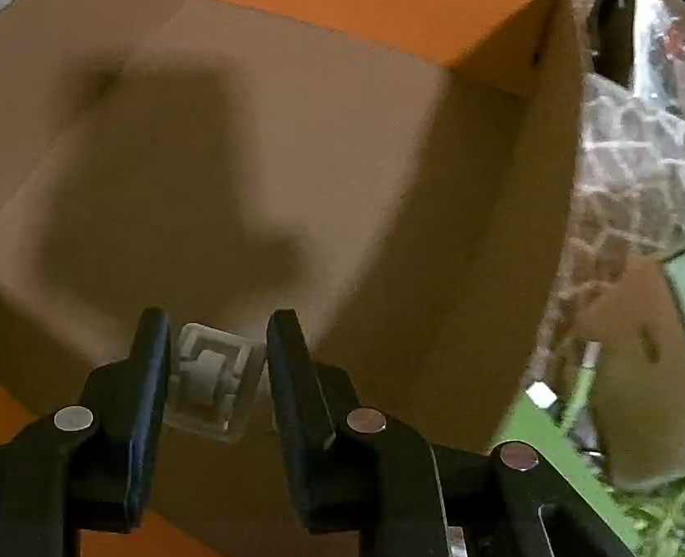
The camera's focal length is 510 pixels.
Between the spot at 13,379 and the spot at 583,72, the one closer to the camera is the spot at 583,72.
The depth of the spot at 567,389 is 210 mm.
The camera depth at the spot at 579,230 is 252 mm.
The distance between the lens and the spot at 293,84 is 270 mm.
The direct distance between the spot at 579,230 and the spot at 94,7 works out to 293 mm.
The z-distance from the camera to the spot at 183,93 is 265 mm.
